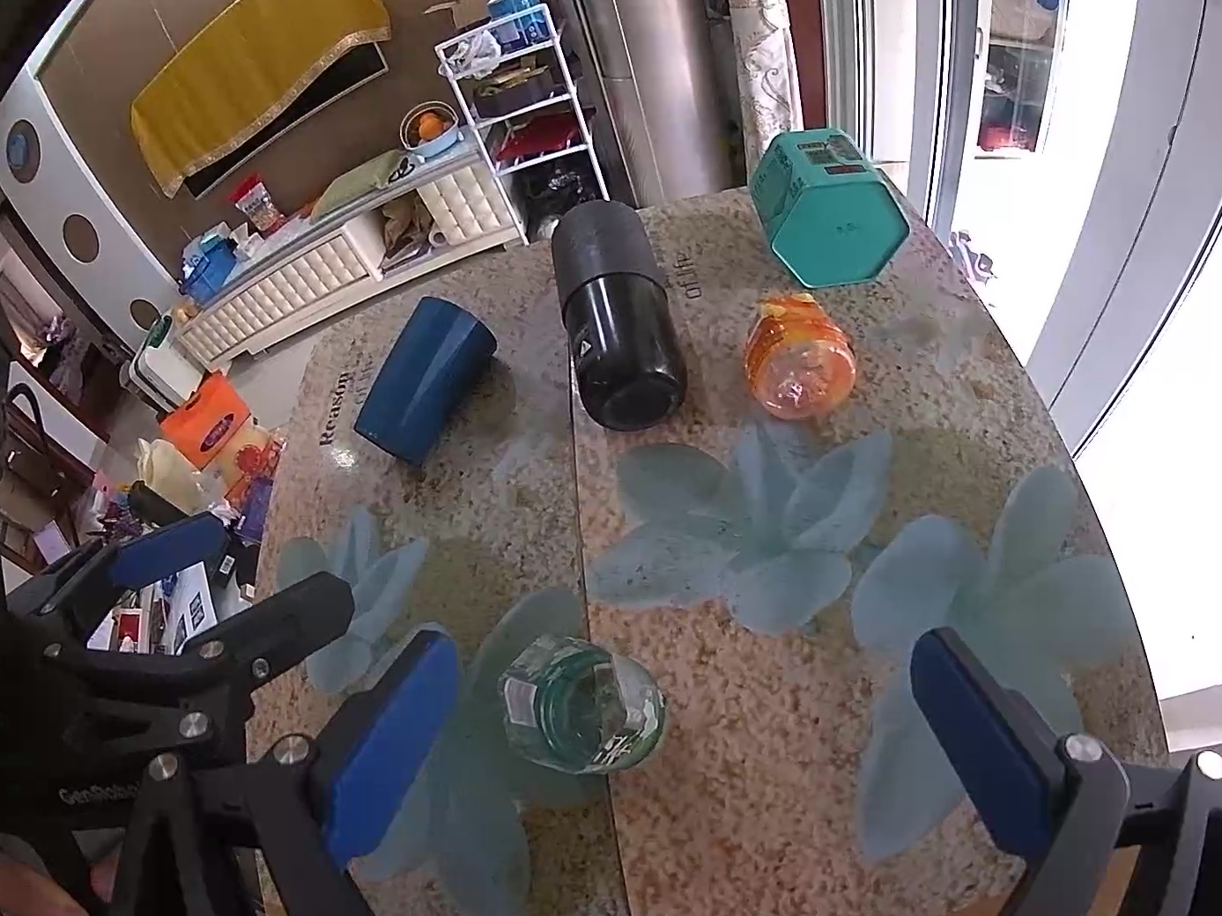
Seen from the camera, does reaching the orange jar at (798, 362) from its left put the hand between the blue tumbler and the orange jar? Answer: yes
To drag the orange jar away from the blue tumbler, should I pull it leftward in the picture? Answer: no
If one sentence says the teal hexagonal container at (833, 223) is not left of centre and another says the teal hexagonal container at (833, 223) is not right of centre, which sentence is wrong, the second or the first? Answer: the second
